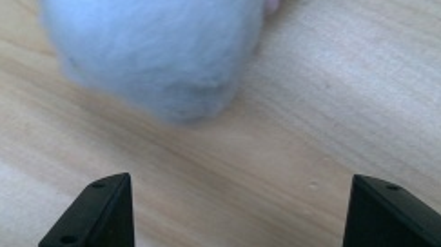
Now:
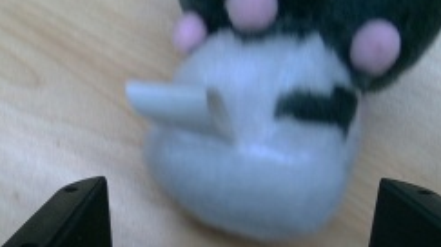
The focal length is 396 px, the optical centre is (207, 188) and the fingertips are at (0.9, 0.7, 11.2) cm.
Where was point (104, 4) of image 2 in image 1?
out of view
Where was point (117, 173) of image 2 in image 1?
[39, 87]
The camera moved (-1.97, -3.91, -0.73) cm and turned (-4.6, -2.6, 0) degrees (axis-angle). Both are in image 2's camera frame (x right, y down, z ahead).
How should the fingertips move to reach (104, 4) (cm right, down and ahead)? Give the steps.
Match in image 1: out of view, so can't triangulate
Estimated depth ≈ 13.1 cm
Right of the camera = (x - centre x) * depth / focal length = (104 - 207) * 13.1 / 396 = -3.4 cm
Down from the camera = (y - centre y) * depth / focal length = (4 - 188) * 13.1 / 396 = -6.1 cm
Offset = (right, down, depth) - fingertips = (-3.4, -6.1, 13.1) - (0.9, 0.7, 11.2) = (-4.3, -6.8, 1.9) cm
If I closed now, would that point be between the fingertips? no
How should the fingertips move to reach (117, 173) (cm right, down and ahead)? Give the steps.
Match in image 1: (39, 87)
Lens distortion: small
Corrected for the turn = (39, 87) rotated by (4.6, 2.6, 0) degrees = (56, 55)
Parallax in y = 55 - 173 = -118 px
Pixels from centre = 55 - 188 = -133 px
Depth = (focal length * move down - pixels from centre * move ahead) / parallax = (396 * (-3.91) - (-133) * (-0.73)) / (-118) = (-1548.36 - 97.09) / (-118) = -1645.45 / (-118) = 13.9 cm
Right of the camera = (x - centre x) * depth / focal length = (117 - 207) * 13.9 / 396 = -3.2 cm
Down from the camera = (y - centre y) * depth / focal length = (173 - 188) * 13.9 / 396 = -0.5 cm
Offset = (right, down, depth) - fingertips = (-3.2, -0.5, 13.9) - (0.9, 0.7, 11.2) = (-4.1, -1.2, 2.7) cm
If I closed now, would that point be between the fingertips? no
